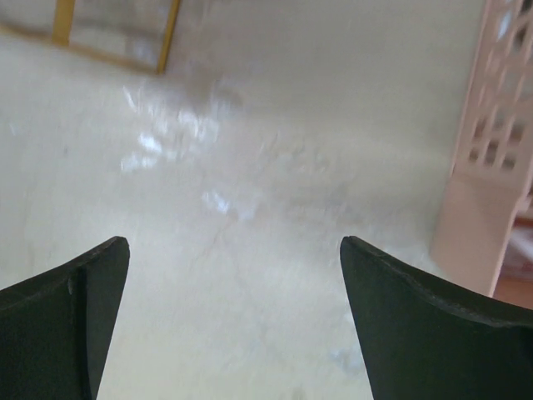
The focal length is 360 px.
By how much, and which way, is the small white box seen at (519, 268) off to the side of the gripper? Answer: Probably 19.8 cm right.
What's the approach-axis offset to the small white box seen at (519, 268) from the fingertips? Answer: About 4.0 cm along the axis.
